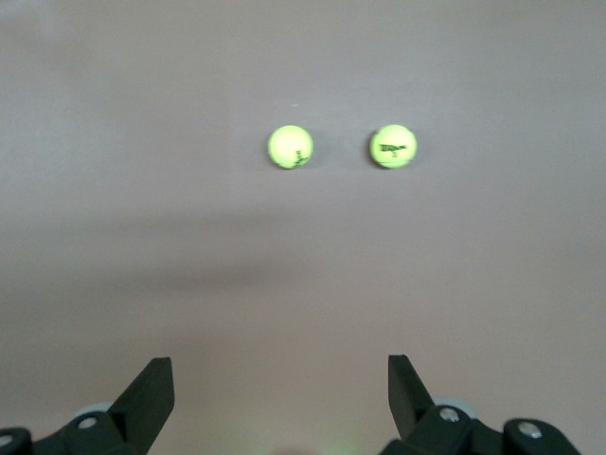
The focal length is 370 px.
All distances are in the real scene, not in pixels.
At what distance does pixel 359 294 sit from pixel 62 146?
0.574 metres

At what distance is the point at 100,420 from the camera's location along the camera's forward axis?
0.345 feet

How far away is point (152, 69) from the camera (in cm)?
59.7

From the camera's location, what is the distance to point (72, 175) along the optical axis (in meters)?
0.622

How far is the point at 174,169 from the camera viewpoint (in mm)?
625

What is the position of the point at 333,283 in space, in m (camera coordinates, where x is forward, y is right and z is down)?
(0.665, 0.052, 0.099)

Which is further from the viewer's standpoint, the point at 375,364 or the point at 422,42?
the point at 375,364

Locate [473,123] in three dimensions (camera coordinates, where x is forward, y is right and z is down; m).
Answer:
(0.624, 0.289, -0.180)

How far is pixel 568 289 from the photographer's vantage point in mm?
678

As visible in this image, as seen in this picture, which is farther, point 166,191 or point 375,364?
point 375,364

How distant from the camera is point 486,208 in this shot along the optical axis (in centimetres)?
64.9

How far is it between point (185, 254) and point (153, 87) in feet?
0.936

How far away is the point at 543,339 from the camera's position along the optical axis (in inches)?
27.32

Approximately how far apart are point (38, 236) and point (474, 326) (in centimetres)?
80.8

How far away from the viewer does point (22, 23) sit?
58.1cm

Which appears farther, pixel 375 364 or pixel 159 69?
pixel 375 364

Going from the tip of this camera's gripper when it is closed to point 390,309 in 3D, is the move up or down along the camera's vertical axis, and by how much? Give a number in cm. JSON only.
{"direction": "down", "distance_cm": 8.9}

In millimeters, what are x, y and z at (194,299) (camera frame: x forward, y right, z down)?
(663, -200, 127)

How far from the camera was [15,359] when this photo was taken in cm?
67.4

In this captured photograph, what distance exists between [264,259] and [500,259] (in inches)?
16.89

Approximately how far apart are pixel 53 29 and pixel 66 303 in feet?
1.517

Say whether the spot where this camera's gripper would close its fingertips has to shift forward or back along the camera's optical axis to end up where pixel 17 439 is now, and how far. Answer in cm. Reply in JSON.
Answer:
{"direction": "back", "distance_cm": 6.8}

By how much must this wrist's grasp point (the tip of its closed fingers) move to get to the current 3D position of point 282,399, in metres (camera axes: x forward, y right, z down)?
(0.537, -0.032, 0.268)

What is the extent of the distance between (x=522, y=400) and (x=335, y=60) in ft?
2.399

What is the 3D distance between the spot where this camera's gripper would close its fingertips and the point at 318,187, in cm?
49.2
